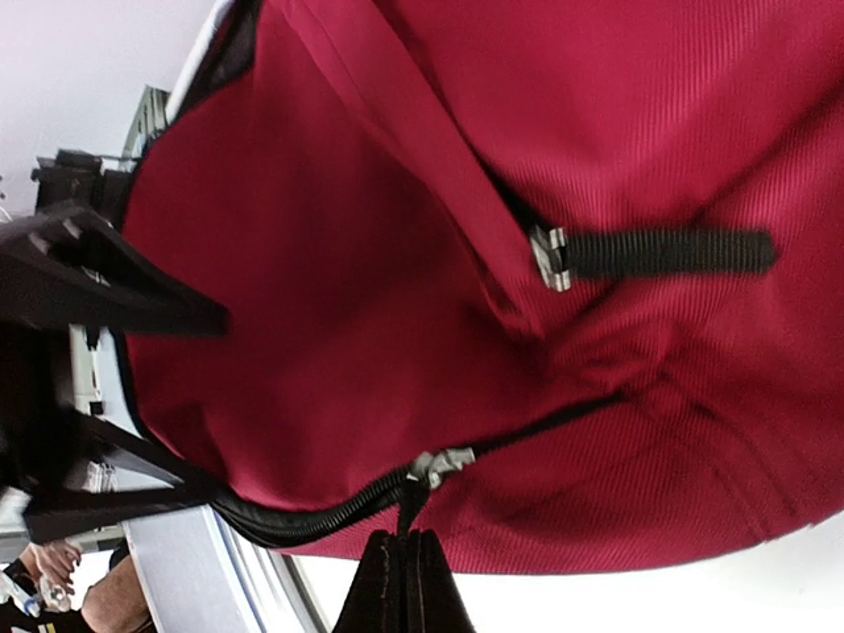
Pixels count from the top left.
Sideways distance, fingertips to the metal slider at [437, 464]? -> 0.005 meters to the right.
Depth of the metal slider at [437, 464] from the viewer? -> Roughly 0.122 meters.
